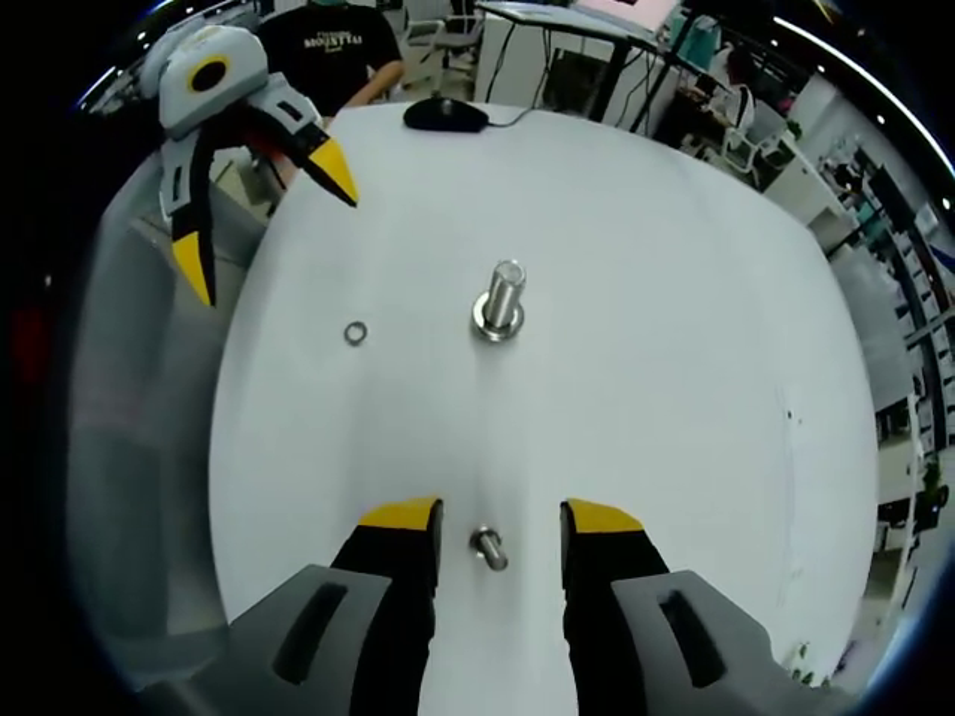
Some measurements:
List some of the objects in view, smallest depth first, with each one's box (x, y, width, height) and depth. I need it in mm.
1. silver metal bolt: [470, 525, 39, 46], 172 mm
2. silver metal bolt: [472, 261, 55, 81], 196 mm
3. small metal ring: [472, 291, 52, 52], 214 mm
4. small metal ring: [343, 321, 26, 25], 217 mm
5. white desk: [210, 104, 667, 612], 241 mm
6. black computer mouse: [403, 97, 86, 36], 300 mm

